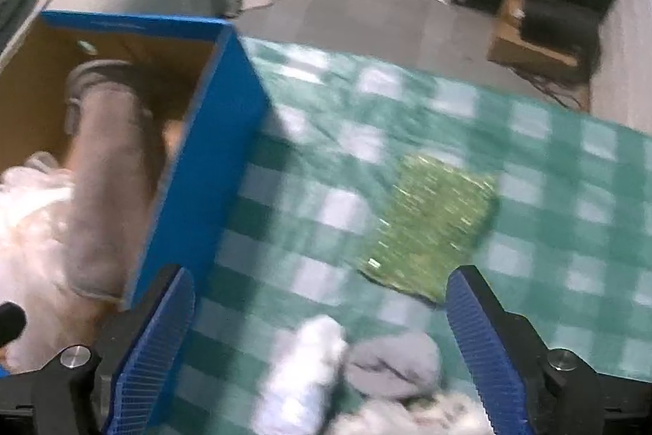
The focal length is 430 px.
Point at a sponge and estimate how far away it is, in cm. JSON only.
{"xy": [432, 231], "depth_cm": 30.8}
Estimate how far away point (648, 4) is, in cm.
69.2
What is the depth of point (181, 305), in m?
0.11
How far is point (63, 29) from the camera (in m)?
0.35
